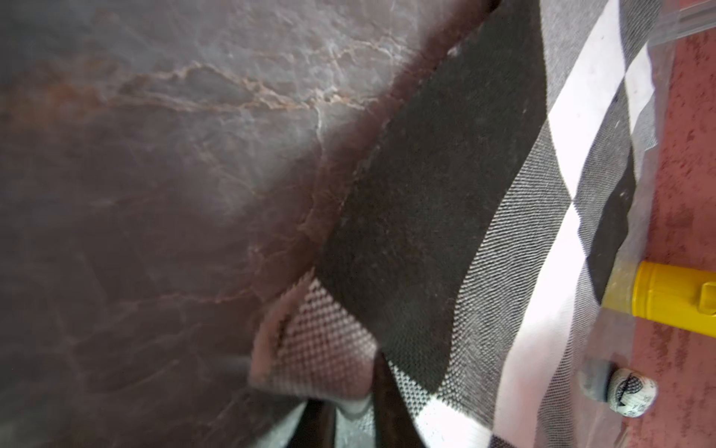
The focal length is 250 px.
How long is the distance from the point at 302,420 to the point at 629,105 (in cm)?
36.4

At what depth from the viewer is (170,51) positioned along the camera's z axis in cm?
6.3

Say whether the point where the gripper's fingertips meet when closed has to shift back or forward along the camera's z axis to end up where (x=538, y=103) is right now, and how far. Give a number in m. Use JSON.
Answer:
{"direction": "forward", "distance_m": 0.055}

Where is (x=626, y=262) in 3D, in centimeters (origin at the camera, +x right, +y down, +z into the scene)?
(40.4, 5.6, 37.2)

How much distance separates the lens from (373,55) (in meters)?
0.095

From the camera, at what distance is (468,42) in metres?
0.112

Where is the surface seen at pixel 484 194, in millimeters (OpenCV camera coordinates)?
(65, -13, 127)

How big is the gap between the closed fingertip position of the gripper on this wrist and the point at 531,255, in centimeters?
13.9

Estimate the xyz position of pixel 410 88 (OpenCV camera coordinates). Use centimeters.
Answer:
(2.3, -5.2, 10.5)

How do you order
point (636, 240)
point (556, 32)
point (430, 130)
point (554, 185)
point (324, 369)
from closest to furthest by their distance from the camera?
point (324, 369) → point (430, 130) → point (556, 32) → point (554, 185) → point (636, 240)

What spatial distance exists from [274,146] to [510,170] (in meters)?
0.128

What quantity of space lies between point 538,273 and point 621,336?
0.401m

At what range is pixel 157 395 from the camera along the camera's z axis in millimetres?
67

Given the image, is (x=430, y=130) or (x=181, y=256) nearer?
(x=181, y=256)

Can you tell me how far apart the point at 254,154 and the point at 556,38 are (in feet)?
0.637

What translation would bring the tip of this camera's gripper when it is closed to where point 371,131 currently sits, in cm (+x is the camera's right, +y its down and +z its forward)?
(0.6, -8.3, 0.2)

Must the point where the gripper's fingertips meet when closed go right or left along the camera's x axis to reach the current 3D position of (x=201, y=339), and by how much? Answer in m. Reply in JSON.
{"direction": "left", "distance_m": 0.044}

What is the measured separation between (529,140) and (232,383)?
0.605 feet

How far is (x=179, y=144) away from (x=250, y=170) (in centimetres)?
1.8

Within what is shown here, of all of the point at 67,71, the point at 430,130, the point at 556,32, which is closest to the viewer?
the point at 67,71

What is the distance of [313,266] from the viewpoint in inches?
3.46

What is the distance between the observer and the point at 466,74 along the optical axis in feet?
0.372

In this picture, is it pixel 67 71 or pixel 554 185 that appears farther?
pixel 554 185

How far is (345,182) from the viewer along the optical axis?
0.306 ft

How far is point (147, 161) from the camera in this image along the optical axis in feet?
0.204

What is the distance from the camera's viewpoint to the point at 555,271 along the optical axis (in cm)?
19.1

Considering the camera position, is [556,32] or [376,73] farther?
[556,32]
